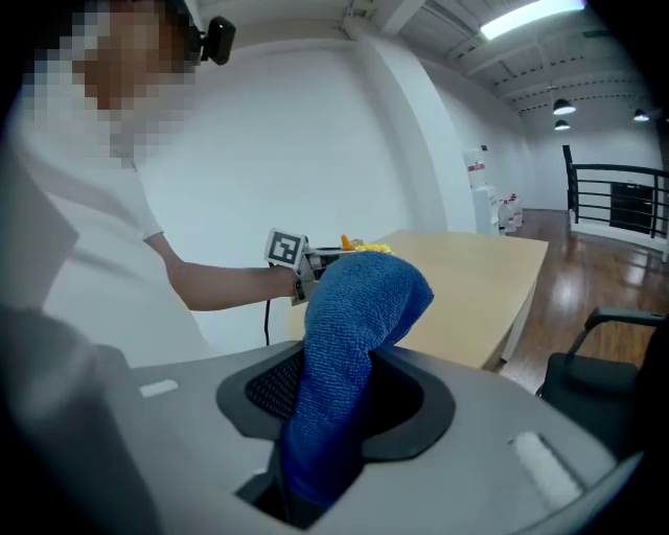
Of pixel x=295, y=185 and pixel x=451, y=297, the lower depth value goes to pixel x=451, y=297.
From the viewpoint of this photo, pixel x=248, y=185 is 85.0 centimetres away.
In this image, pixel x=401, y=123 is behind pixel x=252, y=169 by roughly 14.8 centimetres.
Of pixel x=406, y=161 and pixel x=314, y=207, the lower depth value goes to pixel x=314, y=207.
